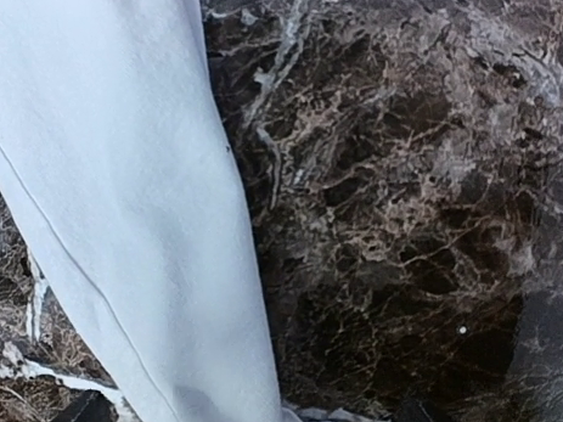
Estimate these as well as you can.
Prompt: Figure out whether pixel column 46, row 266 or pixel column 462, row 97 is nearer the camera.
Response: pixel column 462, row 97

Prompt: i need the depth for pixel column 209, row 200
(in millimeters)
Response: 117

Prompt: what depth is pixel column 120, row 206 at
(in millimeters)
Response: 124

